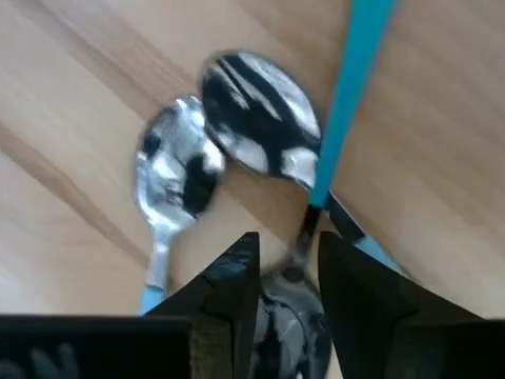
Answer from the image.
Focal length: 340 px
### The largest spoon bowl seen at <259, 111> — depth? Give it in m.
About 0.10 metres.

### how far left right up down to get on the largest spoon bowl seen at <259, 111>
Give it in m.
Left by 0.01 metres, up by 0.04 metres.

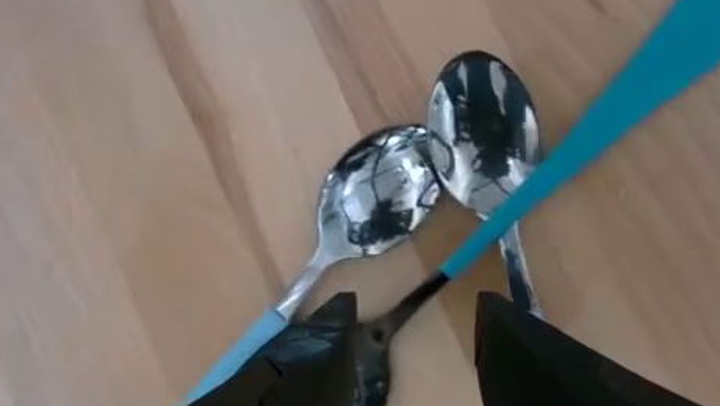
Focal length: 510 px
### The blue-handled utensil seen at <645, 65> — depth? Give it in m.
About 0.13 metres.

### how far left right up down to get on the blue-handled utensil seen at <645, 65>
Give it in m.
Right by 0.06 metres, up by 0.05 metres.

